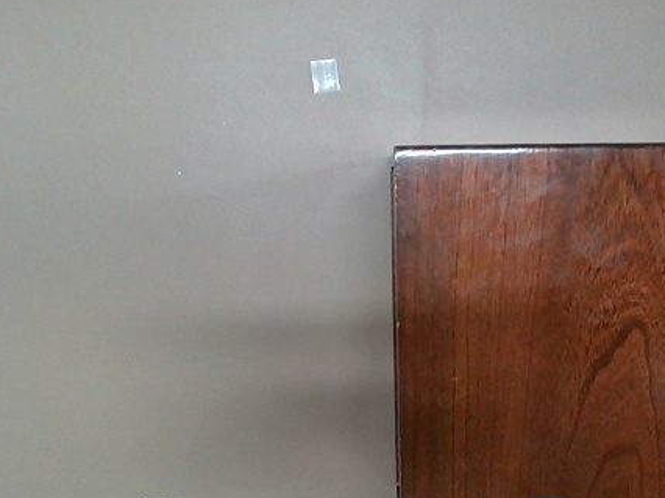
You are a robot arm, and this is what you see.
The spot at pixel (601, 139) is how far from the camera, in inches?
Estimated at 22.2 in.

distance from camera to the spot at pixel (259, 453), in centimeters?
About 62.2 cm.

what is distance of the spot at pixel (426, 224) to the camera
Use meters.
The depth is 0.376 m.

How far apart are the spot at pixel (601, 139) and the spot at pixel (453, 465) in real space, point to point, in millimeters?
Straight line: 351 mm.

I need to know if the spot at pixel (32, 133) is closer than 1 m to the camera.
yes

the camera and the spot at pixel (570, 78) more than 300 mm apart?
yes

